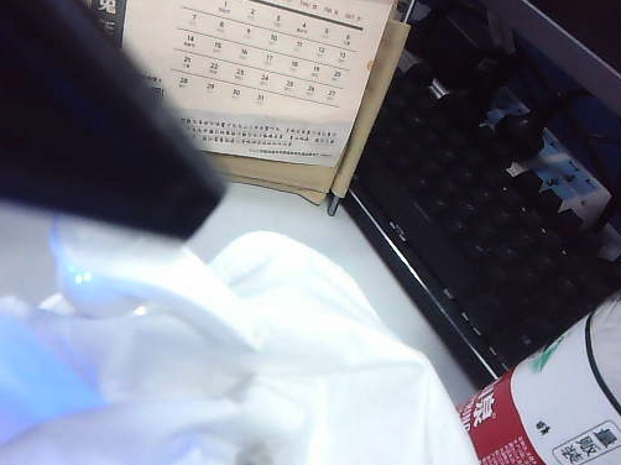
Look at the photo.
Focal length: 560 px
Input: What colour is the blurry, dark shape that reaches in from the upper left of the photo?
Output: Black
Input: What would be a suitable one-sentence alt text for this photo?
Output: A cluttered desk holds a calendar, a black keyboard, crumpled white material and a container with a red and white label.
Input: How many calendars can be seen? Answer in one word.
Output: One
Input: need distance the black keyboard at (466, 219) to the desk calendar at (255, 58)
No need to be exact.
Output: 16 centimeters.
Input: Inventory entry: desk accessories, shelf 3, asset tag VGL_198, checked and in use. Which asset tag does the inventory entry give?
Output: VGL_198
